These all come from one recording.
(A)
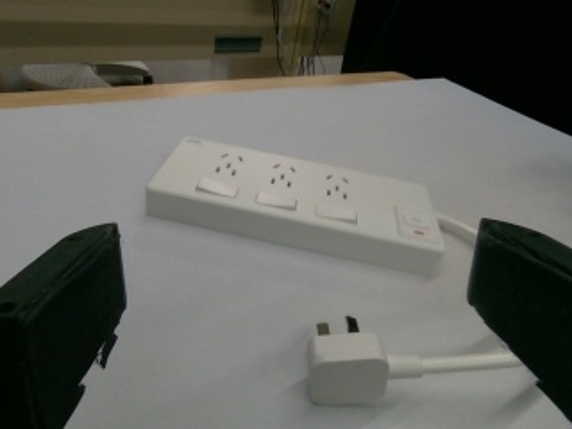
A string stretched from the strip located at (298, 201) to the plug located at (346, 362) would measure 13.4 centimetres.
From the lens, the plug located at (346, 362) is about 17.6 centimetres away.
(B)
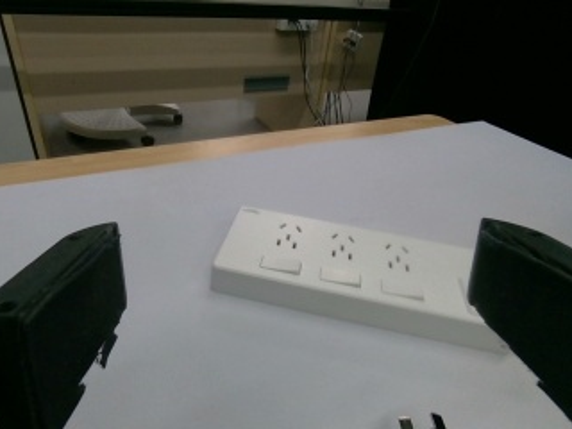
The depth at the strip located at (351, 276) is 28.6 centimetres.
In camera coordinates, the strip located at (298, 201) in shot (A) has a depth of 28.5 centimetres.
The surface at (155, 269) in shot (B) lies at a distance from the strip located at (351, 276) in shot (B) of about 15.1 centimetres.
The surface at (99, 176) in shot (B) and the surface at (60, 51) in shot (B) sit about 108.6 centimetres from each other.
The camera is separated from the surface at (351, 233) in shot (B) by 33.3 centimetres.
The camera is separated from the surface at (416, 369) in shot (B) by 25.7 centimetres.
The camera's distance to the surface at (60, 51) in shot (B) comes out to 120.3 centimetres.
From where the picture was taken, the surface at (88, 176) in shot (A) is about 30.3 centimetres away.
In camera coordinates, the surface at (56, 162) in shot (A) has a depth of 31.1 centimetres.
